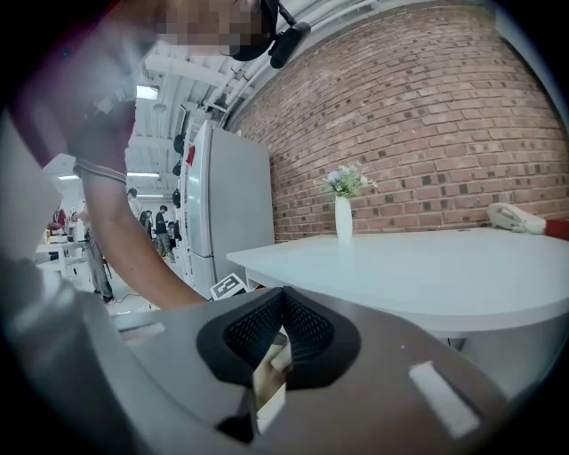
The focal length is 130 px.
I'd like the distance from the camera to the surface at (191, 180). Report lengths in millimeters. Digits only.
837
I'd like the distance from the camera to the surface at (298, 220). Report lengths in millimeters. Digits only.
983
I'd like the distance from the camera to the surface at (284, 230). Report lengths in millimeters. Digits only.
1091
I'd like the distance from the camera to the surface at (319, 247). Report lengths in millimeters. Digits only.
490
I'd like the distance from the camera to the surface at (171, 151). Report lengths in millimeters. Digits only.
2688
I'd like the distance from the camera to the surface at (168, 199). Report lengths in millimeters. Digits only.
4701
